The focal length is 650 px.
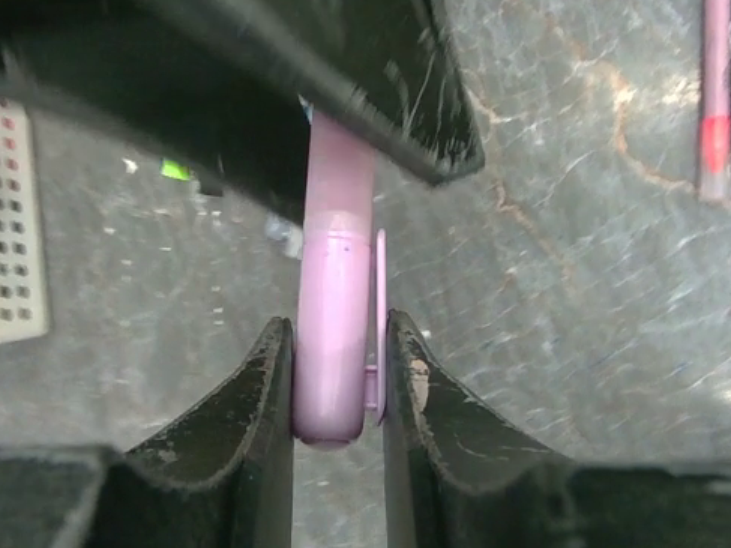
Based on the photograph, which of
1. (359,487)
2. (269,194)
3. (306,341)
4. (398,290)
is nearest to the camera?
(359,487)

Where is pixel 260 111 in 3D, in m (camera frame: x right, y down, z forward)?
(-0.026, -0.040, 0.157)

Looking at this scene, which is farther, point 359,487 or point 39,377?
point 39,377

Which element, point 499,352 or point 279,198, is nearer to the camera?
point 279,198

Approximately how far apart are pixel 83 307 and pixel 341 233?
36.3cm

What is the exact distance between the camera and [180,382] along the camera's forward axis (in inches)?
16.23

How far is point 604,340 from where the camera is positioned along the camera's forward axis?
33.1 cm

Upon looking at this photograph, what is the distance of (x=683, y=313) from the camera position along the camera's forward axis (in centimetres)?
31.9

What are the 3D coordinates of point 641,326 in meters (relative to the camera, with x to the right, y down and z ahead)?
(0.136, 0.026, 0.325)

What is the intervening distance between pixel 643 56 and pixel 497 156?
3.42 inches

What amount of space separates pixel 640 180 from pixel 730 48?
0.245 ft

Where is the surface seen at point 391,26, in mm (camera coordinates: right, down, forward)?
(5, -46, 118)

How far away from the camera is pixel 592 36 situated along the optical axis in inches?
13.14

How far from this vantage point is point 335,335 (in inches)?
4.89

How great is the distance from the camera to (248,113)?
0.508 ft

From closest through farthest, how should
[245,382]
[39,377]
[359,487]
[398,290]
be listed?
[359,487] → [245,382] → [398,290] → [39,377]

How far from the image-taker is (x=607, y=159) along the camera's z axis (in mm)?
331

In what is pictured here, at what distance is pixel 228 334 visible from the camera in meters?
0.401

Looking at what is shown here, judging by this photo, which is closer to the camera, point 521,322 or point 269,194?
point 269,194

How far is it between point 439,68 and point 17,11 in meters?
0.085

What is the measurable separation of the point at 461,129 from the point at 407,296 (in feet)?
0.792

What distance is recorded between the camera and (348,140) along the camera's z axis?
0.136m

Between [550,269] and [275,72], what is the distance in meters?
0.259
